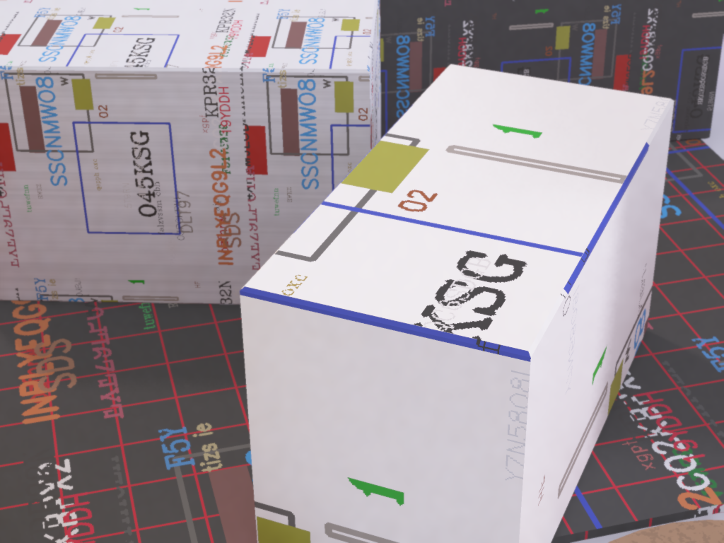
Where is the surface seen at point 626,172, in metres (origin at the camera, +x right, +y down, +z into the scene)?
(0.061, -0.023, 0.318)

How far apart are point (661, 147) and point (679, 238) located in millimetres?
90

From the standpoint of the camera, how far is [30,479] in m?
0.34

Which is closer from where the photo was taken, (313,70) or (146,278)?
(313,70)

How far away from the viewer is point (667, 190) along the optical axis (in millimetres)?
461

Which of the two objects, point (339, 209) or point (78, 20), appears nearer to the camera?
point (339, 209)

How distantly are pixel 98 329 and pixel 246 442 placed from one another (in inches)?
2.74

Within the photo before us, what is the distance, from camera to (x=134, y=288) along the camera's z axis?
0.40 metres

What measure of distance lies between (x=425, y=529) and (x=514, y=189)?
7.9 centimetres

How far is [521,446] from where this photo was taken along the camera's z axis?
269 mm

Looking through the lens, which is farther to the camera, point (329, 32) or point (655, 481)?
point (329, 32)

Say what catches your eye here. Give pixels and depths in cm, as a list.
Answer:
- box (456, 317): 26.8 cm

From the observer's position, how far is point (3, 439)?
0.35 metres

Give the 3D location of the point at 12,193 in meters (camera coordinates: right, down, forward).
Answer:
(-0.099, -0.022, 0.387)

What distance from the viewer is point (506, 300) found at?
273mm

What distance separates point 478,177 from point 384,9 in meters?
0.15

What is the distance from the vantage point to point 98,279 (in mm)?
401

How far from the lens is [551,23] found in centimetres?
46.0
